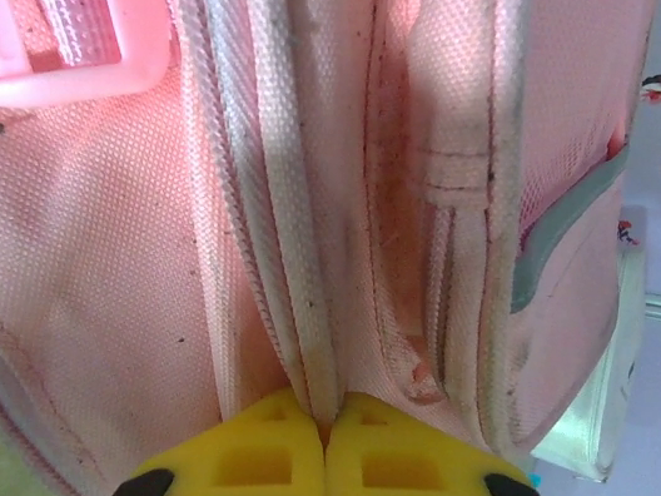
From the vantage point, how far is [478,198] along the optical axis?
7.6cm

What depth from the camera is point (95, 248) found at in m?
0.083

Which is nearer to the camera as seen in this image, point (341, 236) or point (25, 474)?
point (341, 236)

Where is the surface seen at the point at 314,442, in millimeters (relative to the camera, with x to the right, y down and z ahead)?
(-2, 28, 72)

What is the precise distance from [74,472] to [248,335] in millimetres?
49

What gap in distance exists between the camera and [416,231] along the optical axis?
8.5cm

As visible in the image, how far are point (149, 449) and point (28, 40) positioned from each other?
78 mm

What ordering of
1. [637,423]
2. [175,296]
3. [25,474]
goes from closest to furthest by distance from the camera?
[175,296] → [25,474] → [637,423]

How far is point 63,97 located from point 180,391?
0.189ft

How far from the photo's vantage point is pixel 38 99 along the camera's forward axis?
0.072m

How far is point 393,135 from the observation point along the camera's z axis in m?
0.081

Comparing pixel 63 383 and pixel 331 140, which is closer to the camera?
pixel 331 140

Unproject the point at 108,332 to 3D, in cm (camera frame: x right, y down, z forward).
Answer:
(-4.1, 1.5, 8.9)

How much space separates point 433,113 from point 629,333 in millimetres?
549

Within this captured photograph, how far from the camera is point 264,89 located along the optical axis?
6.2 centimetres

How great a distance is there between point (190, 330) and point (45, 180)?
0.118 ft

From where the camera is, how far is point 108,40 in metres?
0.069

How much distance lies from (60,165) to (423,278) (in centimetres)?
6.4

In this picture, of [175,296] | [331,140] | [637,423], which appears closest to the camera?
[331,140]

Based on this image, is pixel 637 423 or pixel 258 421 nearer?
pixel 258 421

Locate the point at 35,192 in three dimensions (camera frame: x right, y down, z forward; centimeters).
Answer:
(-4.8, -0.9, 7.8)

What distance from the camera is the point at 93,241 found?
0.271 feet

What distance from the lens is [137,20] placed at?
6.9 cm
